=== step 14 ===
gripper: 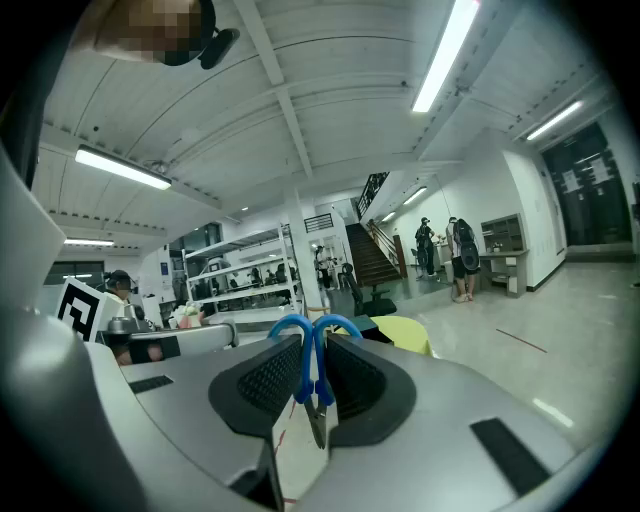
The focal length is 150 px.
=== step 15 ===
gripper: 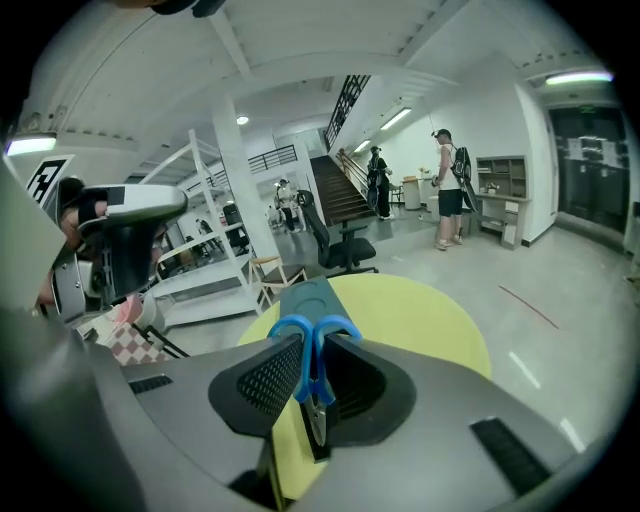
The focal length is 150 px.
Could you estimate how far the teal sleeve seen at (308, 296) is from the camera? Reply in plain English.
The picture puts the teal sleeve seen at (308, 296) at a depth of 38 cm.
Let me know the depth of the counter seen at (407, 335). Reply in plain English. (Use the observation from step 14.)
Along the camera's viewing axis, the counter seen at (407, 335) is 73 cm out.
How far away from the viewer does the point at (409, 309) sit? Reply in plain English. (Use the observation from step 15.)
Measured from the camera, the point at (409, 309) is 34 cm away.
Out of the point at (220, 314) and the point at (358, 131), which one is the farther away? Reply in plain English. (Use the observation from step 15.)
Looking at the point at (220, 314) and the point at (358, 131), the one further back is the point at (358, 131).
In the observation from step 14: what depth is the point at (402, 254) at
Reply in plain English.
The camera depth at the point at (402, 254) is 382 cm.
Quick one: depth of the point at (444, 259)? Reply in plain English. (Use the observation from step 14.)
By my estimate, the point at (444, 259) is 328 cm from the camera.
